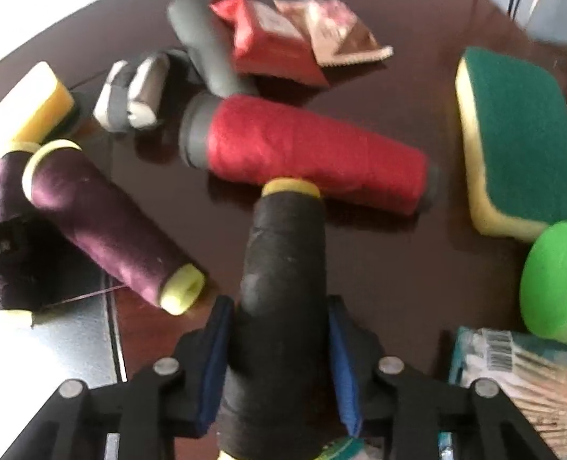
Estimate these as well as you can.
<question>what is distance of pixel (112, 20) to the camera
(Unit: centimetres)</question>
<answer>24.7 cm</answer>
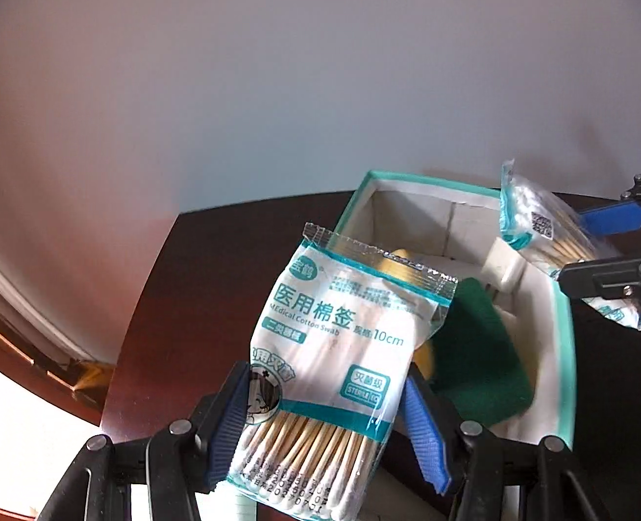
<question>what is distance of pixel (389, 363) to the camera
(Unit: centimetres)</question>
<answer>10.5 cm</answer>
